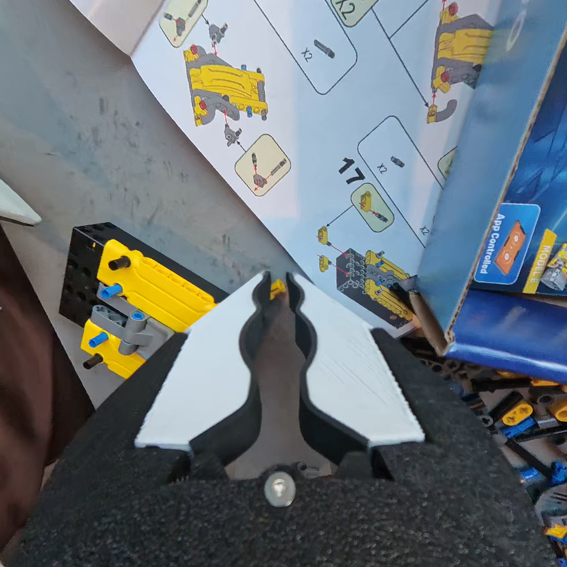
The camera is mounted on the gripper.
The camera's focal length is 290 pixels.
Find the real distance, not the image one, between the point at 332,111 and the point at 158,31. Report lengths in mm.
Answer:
About 80 mm
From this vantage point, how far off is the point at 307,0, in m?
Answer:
About 0.112 m
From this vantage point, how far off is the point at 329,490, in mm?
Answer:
About 49 mm
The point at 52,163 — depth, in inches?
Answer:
About 6.5 in
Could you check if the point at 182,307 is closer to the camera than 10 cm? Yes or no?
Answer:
No
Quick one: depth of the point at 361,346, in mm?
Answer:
About 89 mm
